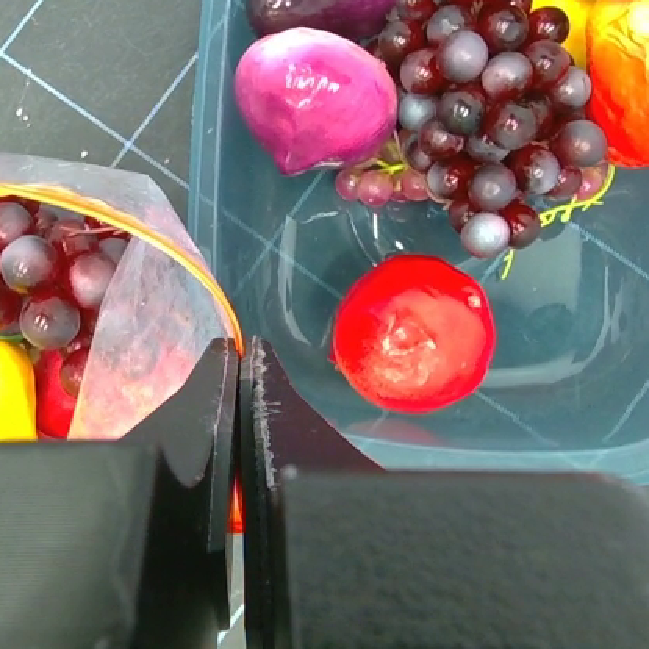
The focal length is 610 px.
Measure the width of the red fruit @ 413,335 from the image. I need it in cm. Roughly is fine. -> 7 centimetres
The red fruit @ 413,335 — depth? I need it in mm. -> 270 millimetres
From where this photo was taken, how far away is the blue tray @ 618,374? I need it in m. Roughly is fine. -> 0.33 metres
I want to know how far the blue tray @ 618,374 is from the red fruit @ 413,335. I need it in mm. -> 146 millimetres
